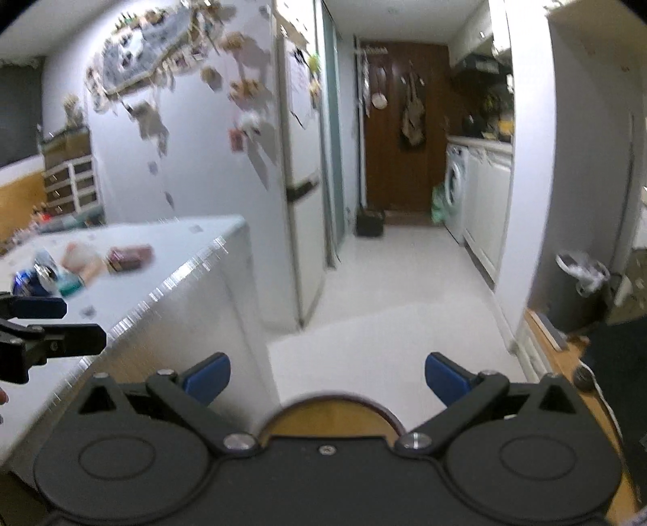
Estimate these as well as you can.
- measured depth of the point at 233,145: 108.8 centimetres.
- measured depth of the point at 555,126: 77.4 centimetres.
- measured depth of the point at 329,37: 162.2 centimetres.
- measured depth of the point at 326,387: 118.0 centimetres.
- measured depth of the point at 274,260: 133.7 centimetres.
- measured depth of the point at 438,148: 278.8 centimetres.
